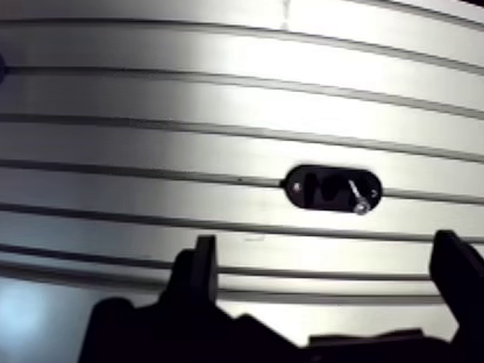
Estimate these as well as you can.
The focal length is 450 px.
the small black holder distance from viewpoint (mm) ... 446
the small black holder maximum length (mm) ... 107
width of the small black holder in scene (mm) ... 45
